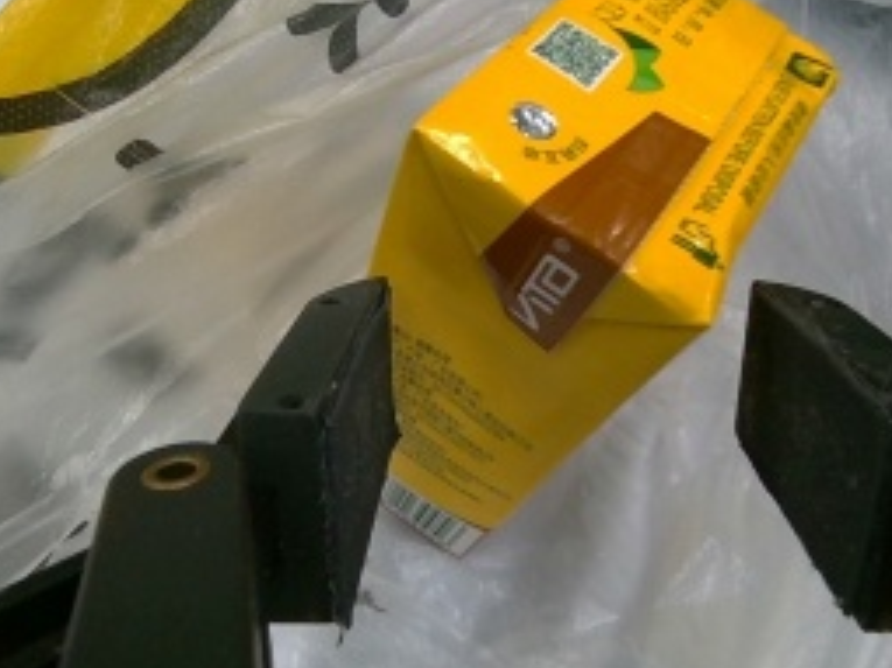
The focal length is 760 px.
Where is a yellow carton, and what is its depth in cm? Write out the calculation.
Pixel: (592, 162)
Opposite edges: (441, 105), (675, 351)
Size in the image = √((675 - 441)² + (351 - 105)²) = 340 px
Real size ≈ 3.9 cm
Distance = focal length × real size / size in the image = 760 × 3.9 / 340 = 8.7 cm
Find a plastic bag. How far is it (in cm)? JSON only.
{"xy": [5, 337], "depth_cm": 13.1}
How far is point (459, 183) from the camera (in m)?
0.088
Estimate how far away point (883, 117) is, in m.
0.245
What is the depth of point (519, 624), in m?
0.168
